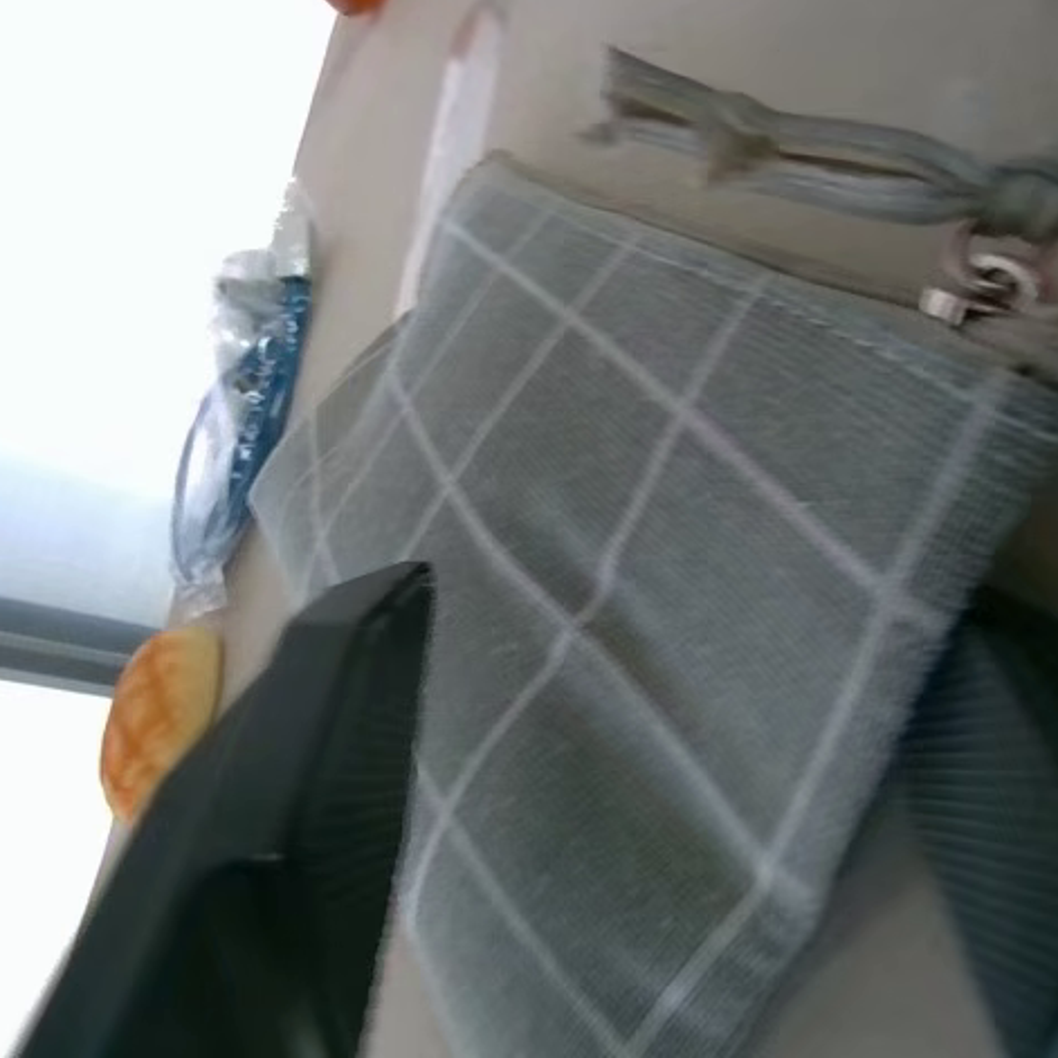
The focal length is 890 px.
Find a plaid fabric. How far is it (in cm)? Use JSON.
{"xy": [706, 490], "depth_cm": 10.8}
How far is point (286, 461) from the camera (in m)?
0.264
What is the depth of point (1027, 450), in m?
0.077
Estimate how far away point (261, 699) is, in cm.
7.1
